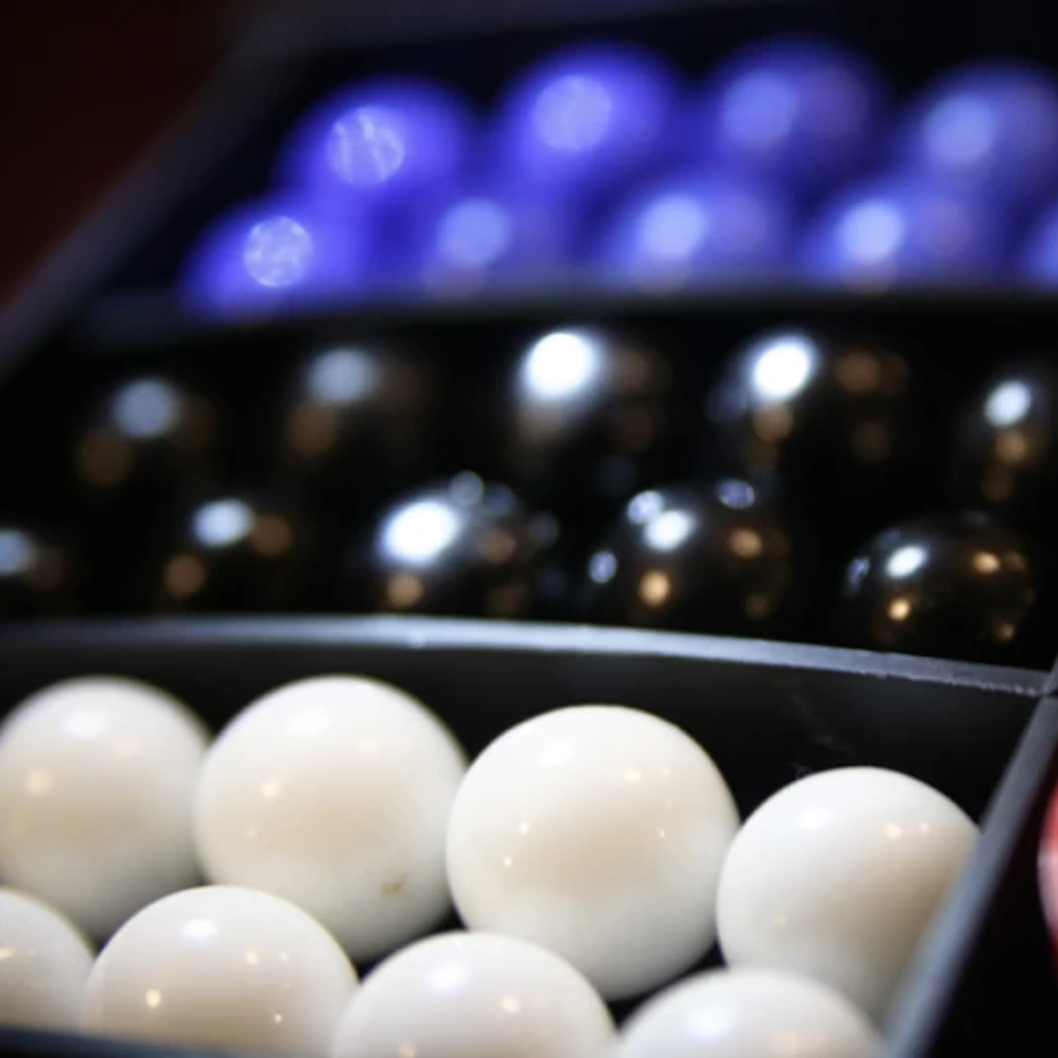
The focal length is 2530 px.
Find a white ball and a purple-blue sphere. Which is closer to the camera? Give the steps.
White ball: at (594, 844), depth ≈ 14.8 cm
Purple-blue sphere: at (904, 236), depth ≈ 20.1 cm
Comparison: 14.8 < 20.1
Closer: white ball
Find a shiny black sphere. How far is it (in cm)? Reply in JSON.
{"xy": [696, 564], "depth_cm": 16.4}
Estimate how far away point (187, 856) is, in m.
0.17
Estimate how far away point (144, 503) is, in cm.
19.2
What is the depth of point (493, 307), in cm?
19.2
